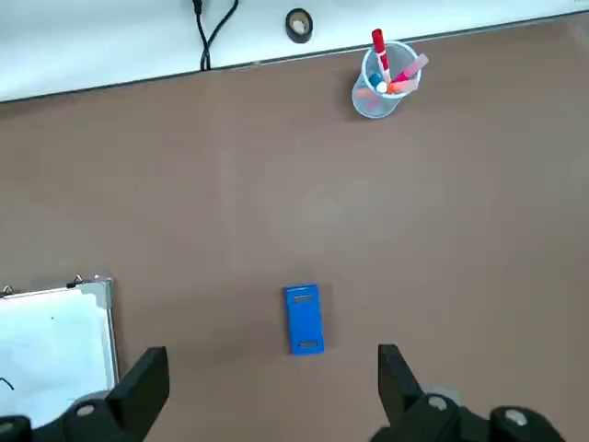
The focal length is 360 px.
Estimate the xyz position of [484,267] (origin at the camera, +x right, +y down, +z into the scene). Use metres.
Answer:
(0.323, 0.077, 0.607)

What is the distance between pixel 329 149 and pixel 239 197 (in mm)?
175

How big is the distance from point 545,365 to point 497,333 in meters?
0.10

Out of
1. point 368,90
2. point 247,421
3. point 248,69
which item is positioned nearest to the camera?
point 368,90

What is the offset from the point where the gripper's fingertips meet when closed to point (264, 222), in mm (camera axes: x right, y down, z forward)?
(-44, -55, 452)

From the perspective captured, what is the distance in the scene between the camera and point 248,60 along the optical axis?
0.63m

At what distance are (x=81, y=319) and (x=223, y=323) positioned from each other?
233 mm

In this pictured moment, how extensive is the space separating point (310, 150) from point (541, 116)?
41.4 centimetres

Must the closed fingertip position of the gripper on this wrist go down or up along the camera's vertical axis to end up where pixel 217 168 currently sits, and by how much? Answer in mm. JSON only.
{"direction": "up", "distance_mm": 148}

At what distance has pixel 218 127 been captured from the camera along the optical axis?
618 mm

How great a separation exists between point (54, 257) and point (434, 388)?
0.68 meters

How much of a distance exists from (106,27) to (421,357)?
0.79 m

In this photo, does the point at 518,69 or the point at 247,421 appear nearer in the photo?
the point at 247,421

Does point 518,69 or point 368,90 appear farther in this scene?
point 518,69

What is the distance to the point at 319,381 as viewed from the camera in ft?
1.94

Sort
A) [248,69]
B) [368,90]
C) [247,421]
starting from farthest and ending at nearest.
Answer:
[248,69], [247,421], [368,90]

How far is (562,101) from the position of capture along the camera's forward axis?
2.056 feet

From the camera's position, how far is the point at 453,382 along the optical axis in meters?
0.59

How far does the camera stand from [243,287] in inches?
23.63

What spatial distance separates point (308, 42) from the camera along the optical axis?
630mm

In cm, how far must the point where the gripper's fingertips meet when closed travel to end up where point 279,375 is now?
48.0

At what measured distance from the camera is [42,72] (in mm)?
621

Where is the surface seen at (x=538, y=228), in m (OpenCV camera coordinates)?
(0.421, 0.011, 0.612)

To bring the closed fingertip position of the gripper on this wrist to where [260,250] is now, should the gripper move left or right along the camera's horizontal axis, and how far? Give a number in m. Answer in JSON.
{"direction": "left", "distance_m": 0.050}

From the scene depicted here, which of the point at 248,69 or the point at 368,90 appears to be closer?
the point at 368,90

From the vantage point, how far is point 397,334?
1.962 ft

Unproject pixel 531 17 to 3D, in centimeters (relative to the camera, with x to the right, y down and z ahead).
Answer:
(42.4, -36.8, 63.6)
